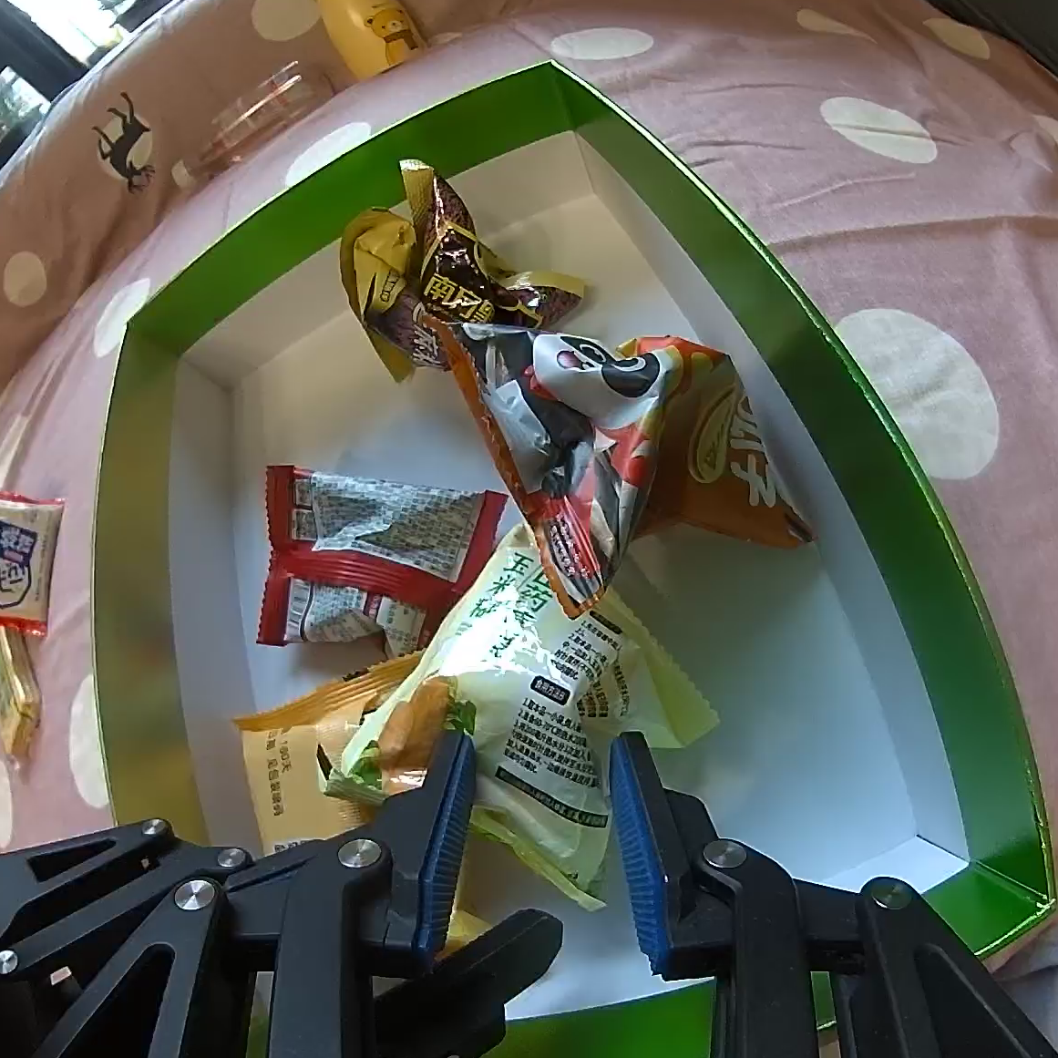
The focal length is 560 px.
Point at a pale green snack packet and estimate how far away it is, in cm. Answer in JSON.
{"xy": [541, 690], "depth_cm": 11.7}
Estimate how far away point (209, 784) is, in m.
0.15
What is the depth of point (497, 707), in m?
0.12
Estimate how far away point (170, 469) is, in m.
0.17
